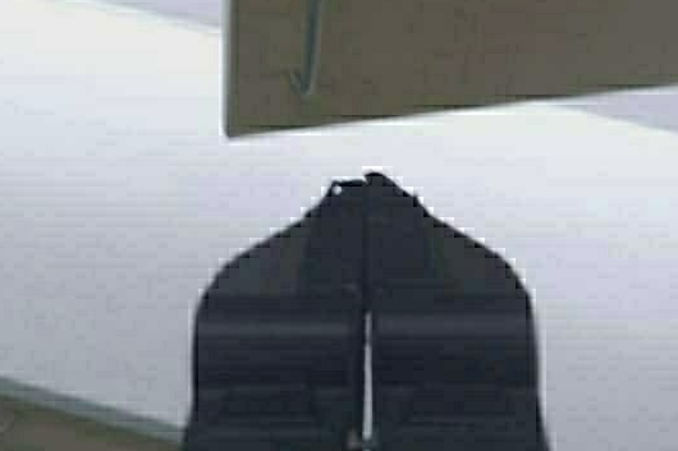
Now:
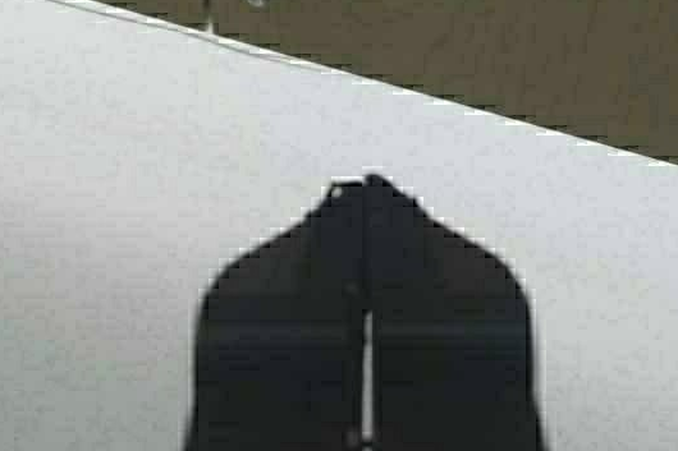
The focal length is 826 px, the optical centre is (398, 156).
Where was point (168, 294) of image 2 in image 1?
[205, 194]
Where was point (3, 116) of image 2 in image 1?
[56, 81]
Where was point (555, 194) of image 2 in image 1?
[488, 128]
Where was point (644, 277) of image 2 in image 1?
[558, 180]
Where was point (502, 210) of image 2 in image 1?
[449, 138]
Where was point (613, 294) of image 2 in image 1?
[536, 190]
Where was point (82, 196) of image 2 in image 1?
[128, 132]
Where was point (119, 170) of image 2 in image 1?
[154, 115]
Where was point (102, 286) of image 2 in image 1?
[154, 190]
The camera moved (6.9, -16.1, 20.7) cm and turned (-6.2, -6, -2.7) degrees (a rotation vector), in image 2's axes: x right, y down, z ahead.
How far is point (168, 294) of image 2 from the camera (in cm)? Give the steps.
Same point in image 1: (205, 194)
Lens distortion: small
With the camera's turn undone = (205, 194) rotated by (6.2, 6, 2.7) degrees = (295, 98)
Shift in y = 98 - 294 = -196 px
Pixels from centre = 98 - 156 = -58 px
Depth = (focal length * move down - pixels from centre * move ahead) / shift = (826 * (-16.1) - (-58) * 20.7) / (-196) = (-13298.6 - (-1200.6)) / (-196) = -12098 / (-196) = 61.7 cm
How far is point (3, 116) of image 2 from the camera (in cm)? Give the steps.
Same point in image 1: (56, 81)
Lens distortion: small
With the camera's turn undone = (56, 81) rotated by (6.2, 6, 2.7) degrees = (155, -20)
Shift in x = 155 - 3 = 152 px
Pixels from centre = 155 - 398 = -243 px
Depth = (focal length * move right - pixels from centre * move ahead) / shift = (826 * 6.9 - (-243) * 20.7) / 152 = (5699.4 - (-5030.1)) / 152 = 10729.5 / 152 = 70.6 cm
